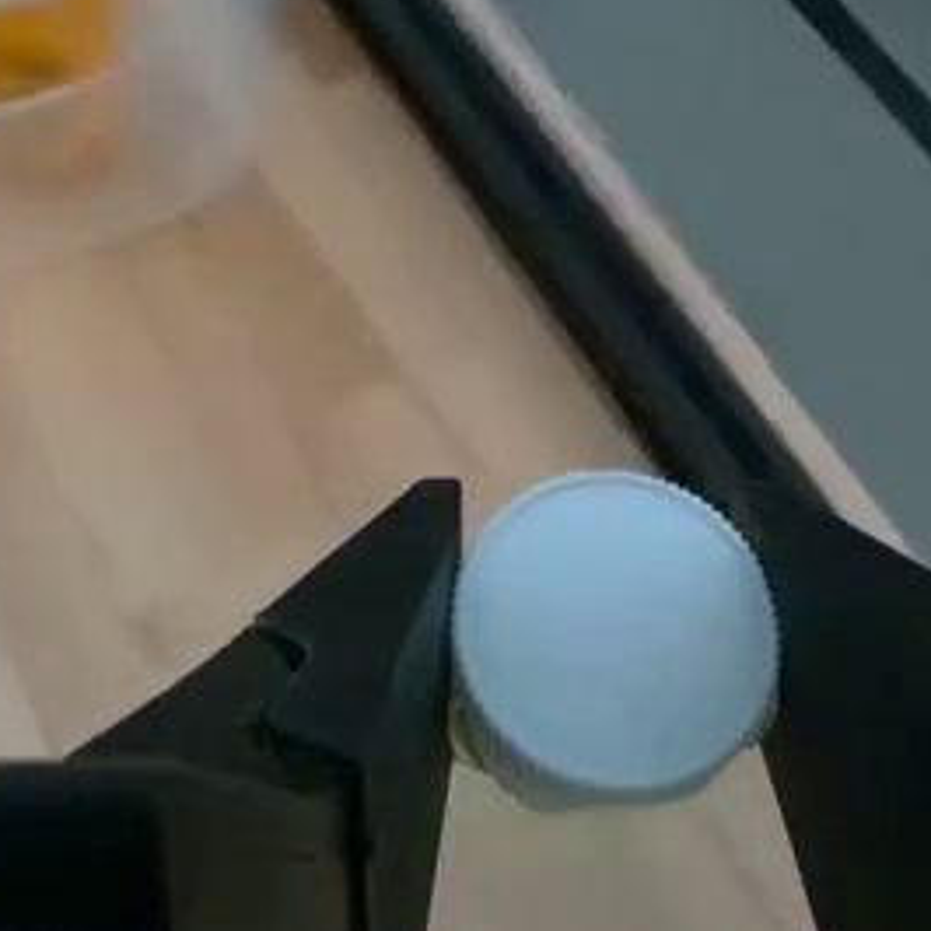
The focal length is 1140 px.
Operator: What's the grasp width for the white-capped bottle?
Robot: 2.5 centimeters
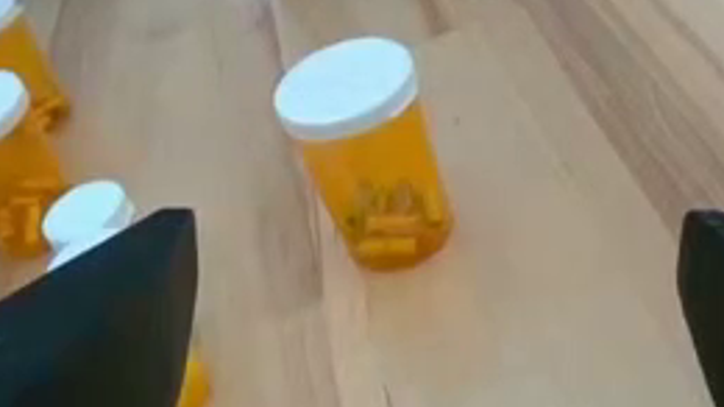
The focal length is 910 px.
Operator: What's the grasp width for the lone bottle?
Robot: 3.9 centimeters
